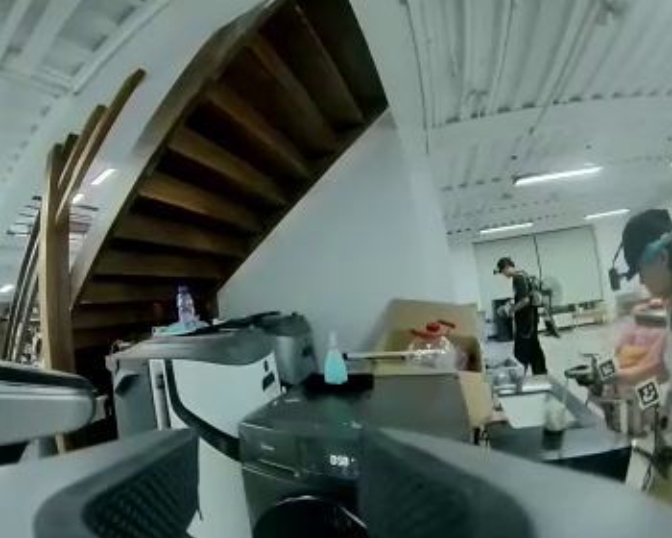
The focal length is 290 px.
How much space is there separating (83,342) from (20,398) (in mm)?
2160

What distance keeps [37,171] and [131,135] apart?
0.91 metres

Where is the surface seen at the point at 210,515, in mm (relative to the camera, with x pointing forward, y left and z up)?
(803, 428, -929)

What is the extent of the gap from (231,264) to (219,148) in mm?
1107

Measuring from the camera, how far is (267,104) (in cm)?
143.2

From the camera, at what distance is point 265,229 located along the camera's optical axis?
7.355 feet

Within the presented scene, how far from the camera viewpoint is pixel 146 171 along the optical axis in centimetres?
108.2

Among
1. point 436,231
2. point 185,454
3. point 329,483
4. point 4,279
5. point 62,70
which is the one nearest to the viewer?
point 185,454

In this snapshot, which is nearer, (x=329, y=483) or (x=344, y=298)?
(x=329, y=483)

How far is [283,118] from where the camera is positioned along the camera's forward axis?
5.198ft

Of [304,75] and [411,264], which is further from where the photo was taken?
[411,264]

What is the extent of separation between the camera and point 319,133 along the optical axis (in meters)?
1.84

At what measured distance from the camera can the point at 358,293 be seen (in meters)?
2.11

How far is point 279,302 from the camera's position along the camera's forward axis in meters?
2.23

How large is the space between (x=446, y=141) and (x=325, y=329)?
6.637 ft

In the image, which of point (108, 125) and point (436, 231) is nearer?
point (108, 125)

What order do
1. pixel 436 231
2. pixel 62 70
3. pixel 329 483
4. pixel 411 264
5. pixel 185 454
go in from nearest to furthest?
pixel 185 454 → pixel 329 483 → pixel 62 70 → pixel 411 264 → pixel 436 231

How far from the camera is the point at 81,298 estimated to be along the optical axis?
1257mm

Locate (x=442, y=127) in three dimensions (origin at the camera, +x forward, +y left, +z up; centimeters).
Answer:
(258.7, -102.0, 130.1)

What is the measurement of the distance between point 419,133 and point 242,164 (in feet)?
4.74

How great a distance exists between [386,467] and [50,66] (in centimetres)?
210.1

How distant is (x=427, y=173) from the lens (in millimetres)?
2561

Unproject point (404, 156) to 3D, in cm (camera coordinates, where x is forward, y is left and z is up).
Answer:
(207.1, -50.7, 80.8)
